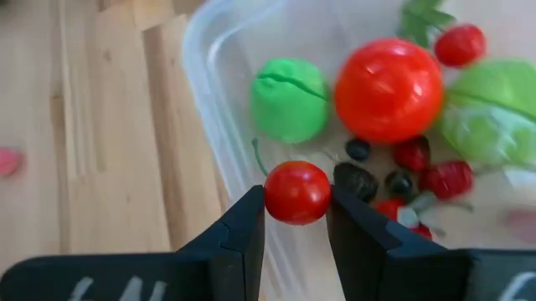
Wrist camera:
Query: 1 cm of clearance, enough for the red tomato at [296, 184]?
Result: No
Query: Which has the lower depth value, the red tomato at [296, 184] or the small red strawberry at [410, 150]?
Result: The closer one is the red tomato.
